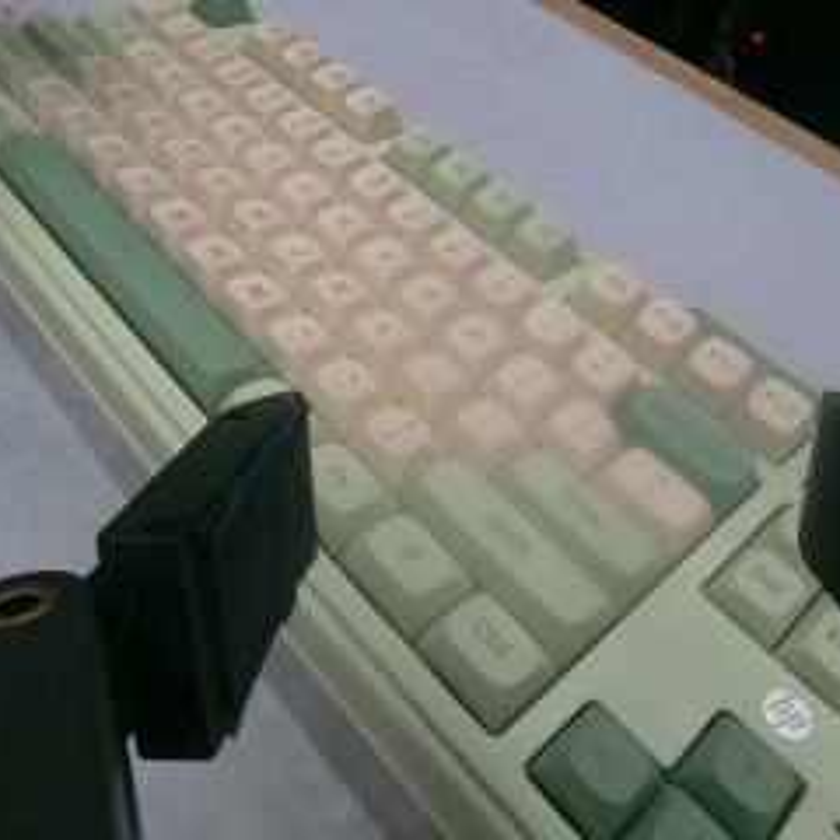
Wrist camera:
> Tell me how wide the Ctrl key at (481, 656) is.
Measured across, the Ctrl key at (481, 656) comes to 0.8 inches.
> What's the depth to the keyboard?
The depth at the keyboard is 5.9 inches.
